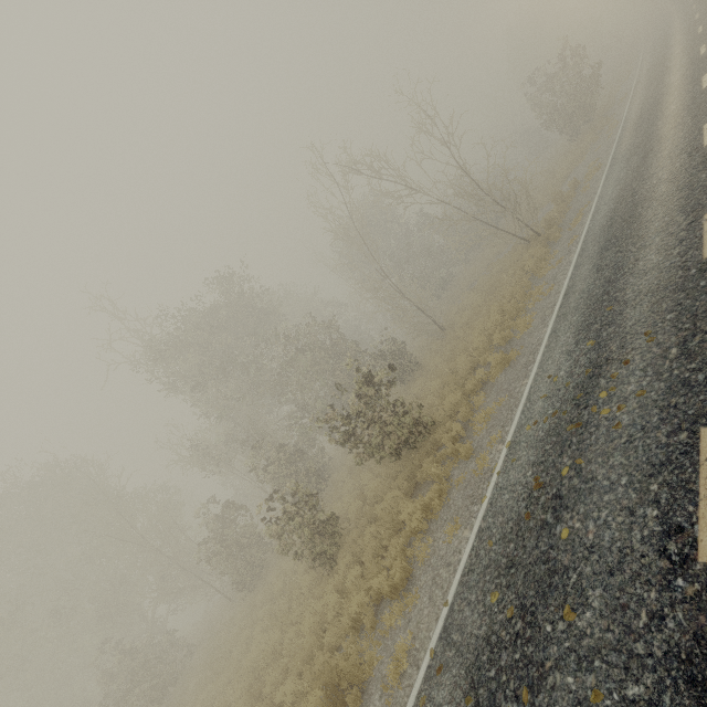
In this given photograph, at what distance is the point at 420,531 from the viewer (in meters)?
8.27

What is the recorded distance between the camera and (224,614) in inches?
824

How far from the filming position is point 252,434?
21.4 meters

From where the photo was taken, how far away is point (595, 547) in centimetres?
403

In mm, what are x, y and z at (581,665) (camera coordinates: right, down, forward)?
(2170, 2969, 3363)

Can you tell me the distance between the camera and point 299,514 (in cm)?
1107

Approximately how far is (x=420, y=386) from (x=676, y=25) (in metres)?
29.9

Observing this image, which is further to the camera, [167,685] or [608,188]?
[167,685]

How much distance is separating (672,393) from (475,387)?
6.52 meters

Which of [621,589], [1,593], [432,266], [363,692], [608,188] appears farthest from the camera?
[432,266]

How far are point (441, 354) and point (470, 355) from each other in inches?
159

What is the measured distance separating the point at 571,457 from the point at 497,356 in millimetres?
5477

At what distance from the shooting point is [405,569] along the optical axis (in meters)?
7.44

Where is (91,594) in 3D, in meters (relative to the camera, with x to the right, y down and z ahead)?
(-15.05, 13.85, 20.28)

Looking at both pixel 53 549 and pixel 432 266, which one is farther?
pixel 432 266

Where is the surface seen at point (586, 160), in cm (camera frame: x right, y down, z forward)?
(1355, -1123, 2059)

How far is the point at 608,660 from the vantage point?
321 cm

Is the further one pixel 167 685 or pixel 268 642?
pixel 167 685

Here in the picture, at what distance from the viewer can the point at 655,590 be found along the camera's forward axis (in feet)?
10.7

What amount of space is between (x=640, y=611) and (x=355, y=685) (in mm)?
5324

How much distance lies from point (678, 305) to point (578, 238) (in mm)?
8255

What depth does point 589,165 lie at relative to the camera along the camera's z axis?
61.0 feet

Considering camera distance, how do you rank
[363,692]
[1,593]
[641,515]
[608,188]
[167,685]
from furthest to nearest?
[1,593] > [167,685] > [608,188] > [363,692] > [641,515]
